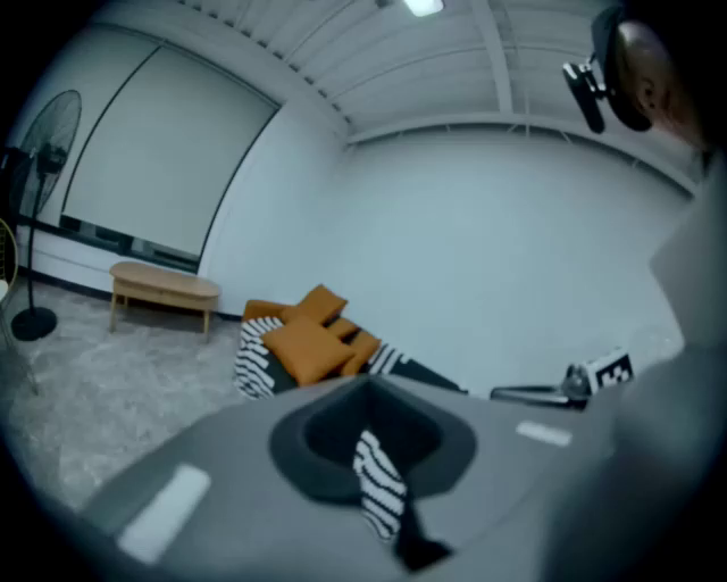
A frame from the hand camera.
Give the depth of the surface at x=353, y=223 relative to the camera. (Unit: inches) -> 64.9 in.
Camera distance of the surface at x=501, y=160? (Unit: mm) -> 936 mm.
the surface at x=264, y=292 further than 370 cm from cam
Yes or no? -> No.
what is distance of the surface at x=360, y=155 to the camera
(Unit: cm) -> 192.4 cm.
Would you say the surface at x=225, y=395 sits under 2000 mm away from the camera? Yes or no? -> Yes.
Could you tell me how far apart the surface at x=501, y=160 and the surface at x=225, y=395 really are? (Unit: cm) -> 261.9 cm.
